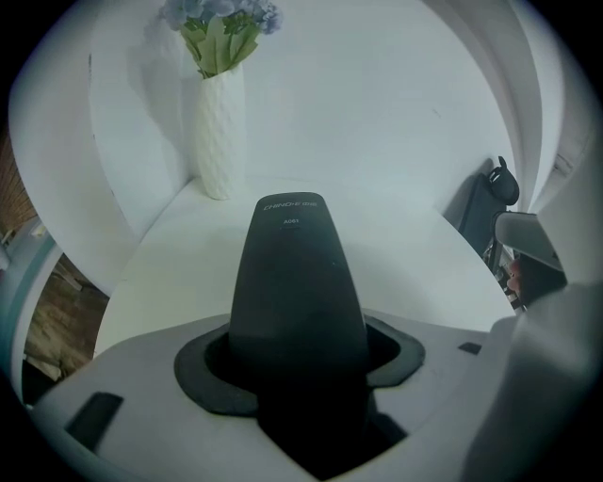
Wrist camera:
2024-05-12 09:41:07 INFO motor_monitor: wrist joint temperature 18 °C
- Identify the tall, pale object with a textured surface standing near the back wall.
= It is a white vase with flowers in it.
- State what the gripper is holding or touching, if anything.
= A dark, tapered object with a smooth surface and small pale lettering near its top sits between the gripper's jaws.
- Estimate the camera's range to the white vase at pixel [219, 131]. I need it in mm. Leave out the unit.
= 149
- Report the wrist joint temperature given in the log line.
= 18 °C
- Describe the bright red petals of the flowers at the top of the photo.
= The flowers aren't red; their petals are a pale blue-purple.
